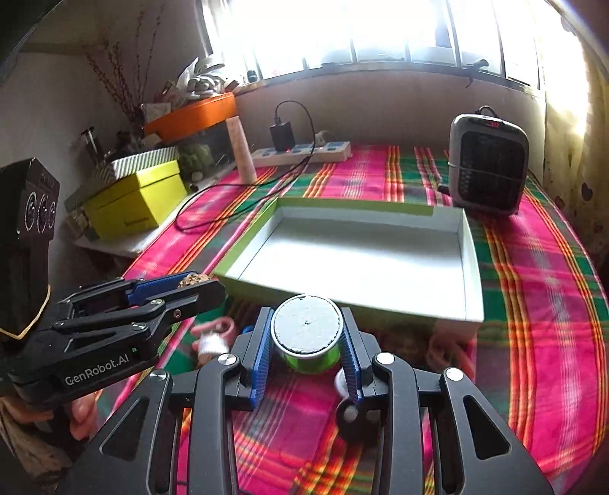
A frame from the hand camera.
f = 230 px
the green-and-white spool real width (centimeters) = 3
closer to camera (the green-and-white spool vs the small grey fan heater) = green-and-white spool
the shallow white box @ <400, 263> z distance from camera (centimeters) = 23
